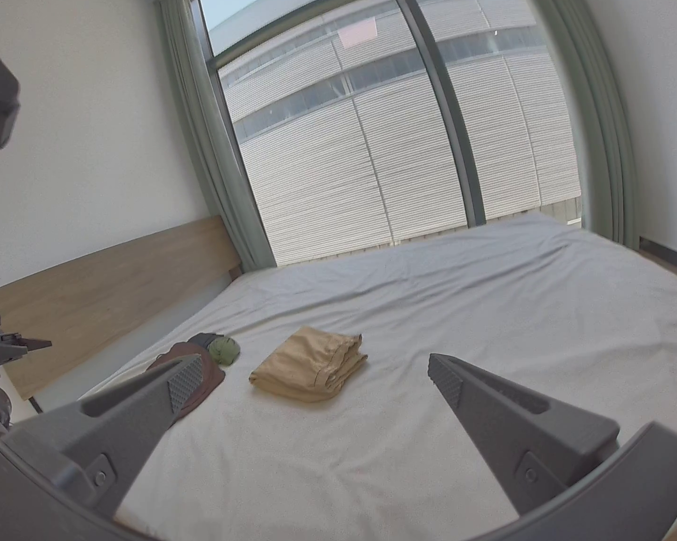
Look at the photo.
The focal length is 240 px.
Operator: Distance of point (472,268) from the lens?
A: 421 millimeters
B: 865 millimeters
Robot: B
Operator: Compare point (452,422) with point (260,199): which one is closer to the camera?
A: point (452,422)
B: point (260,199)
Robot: A
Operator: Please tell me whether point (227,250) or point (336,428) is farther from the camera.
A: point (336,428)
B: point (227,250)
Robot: B
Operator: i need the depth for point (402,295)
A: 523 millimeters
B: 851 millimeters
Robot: B
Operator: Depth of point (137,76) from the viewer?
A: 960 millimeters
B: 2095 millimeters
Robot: A
